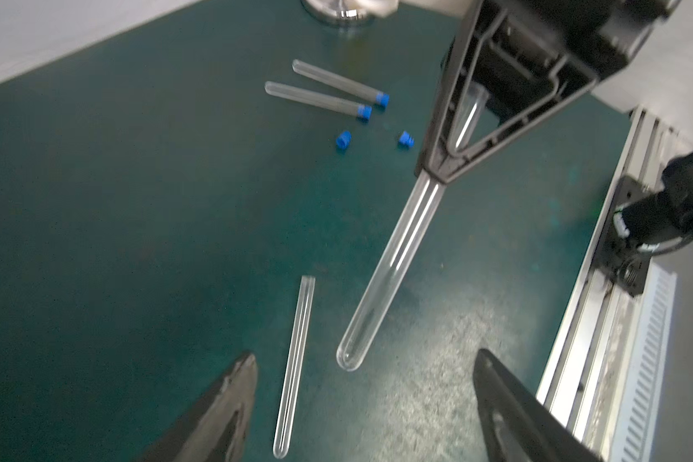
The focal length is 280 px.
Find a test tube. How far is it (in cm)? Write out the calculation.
Pixel: (281, 90)
Edge pixels: (264, 86), (370, 113)
Size in pixels = √((370 - 264)² + (113 - 86)²) = 109 px
Physical size ≈ 16.6 cm
Depth = focal length × physical size / size in pixels = 280 × 16.6 / 109 = 42.6 cm
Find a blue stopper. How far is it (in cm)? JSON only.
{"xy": [342, 142], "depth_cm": 39.9}
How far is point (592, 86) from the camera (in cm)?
12.6
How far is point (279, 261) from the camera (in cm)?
32.5
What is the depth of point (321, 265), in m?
0.332
